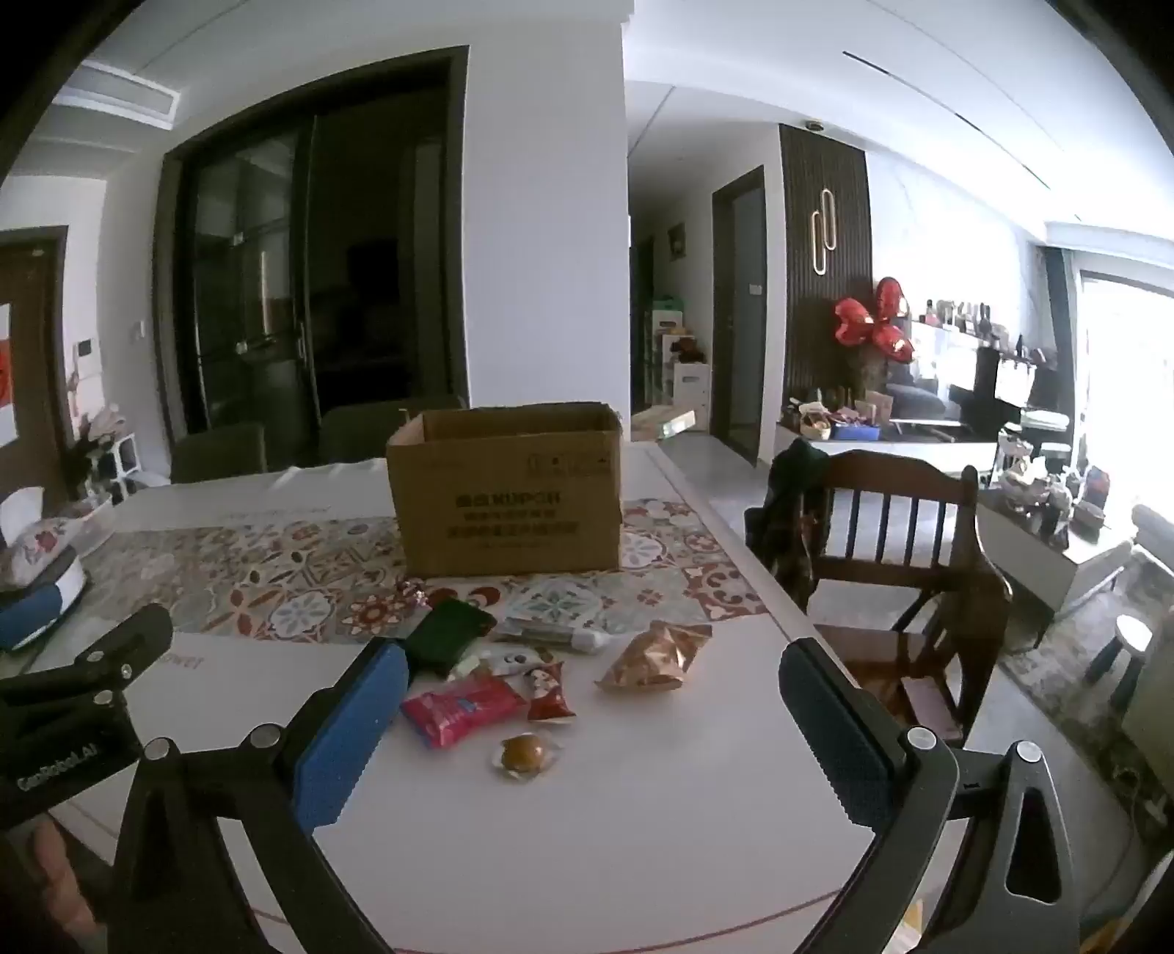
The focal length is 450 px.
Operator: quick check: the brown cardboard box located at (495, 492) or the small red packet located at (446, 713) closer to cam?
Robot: small red packet
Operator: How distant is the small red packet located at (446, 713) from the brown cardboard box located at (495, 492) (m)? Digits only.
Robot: 0.218
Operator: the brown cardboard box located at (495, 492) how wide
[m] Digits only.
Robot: 0.224
